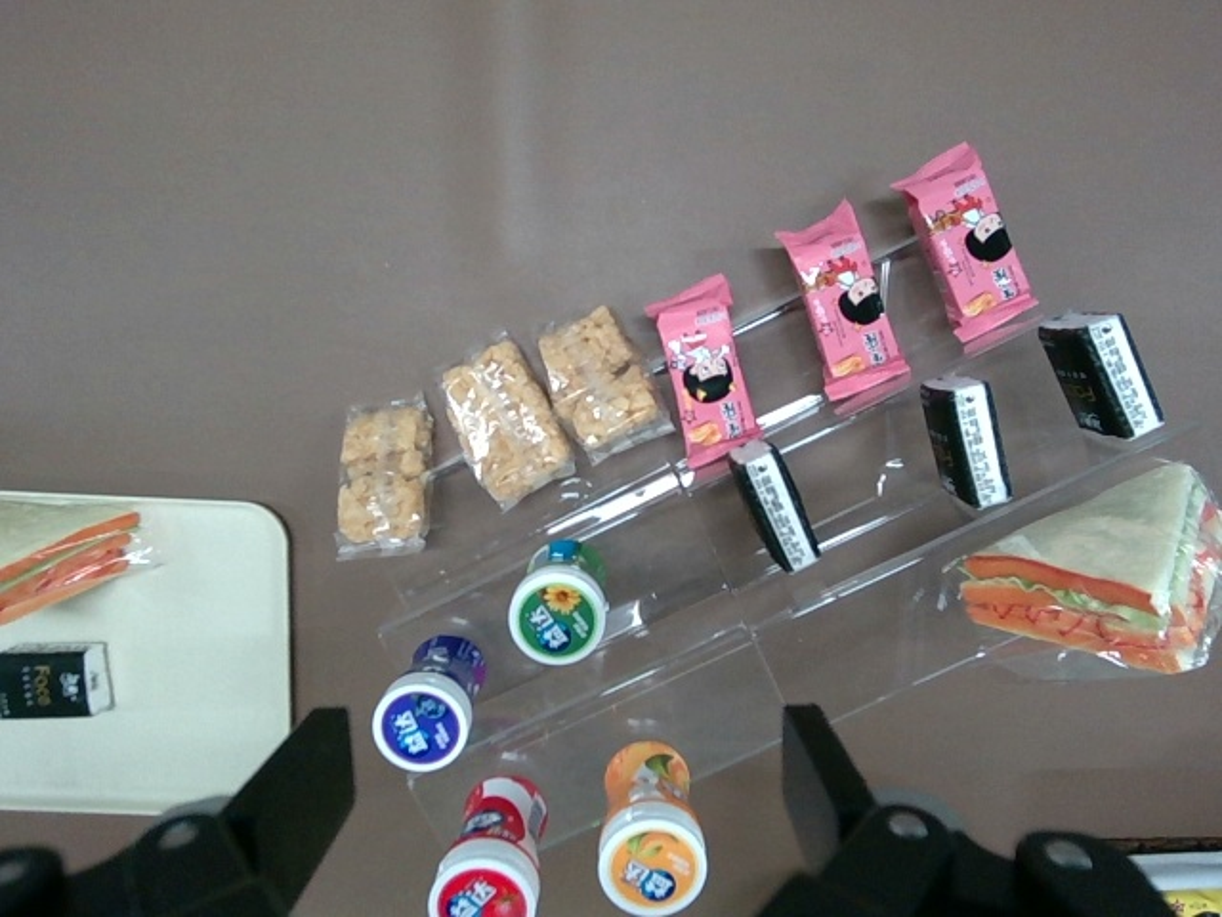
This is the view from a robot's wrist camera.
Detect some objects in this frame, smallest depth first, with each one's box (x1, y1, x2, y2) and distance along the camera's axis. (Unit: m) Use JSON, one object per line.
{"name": "packaged sandwich", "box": [960, 462, 1222, 672], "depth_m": 0.343}
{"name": "black wrapped box", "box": [920, 376, 1012, 508], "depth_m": 0.429}
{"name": "pink snack package", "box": [892, 143, 1037, 342], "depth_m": 0.482}
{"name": "pink snack package", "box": [645, 275, 760, 468], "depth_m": 0.493}
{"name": "pink snack package", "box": [775, 201, 909, 401], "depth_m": 0.494}
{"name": "packaged sandwich", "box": [0, 499, 153, 625], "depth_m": 0.517}
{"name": "packaged sandwich", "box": [538, 306, 674, 464], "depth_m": 0.518}
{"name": "packaged sandwich", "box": [441, 338, 575, 510], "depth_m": 0.527}
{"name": "black wrapped box", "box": [0, 642, 113, 718], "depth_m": 0.565}
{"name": "clear acrylic display stand", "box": [380, 243, 1174, 846], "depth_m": 0.587}
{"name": "white tray", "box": [0, 493, 290, 814], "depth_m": 0.590}

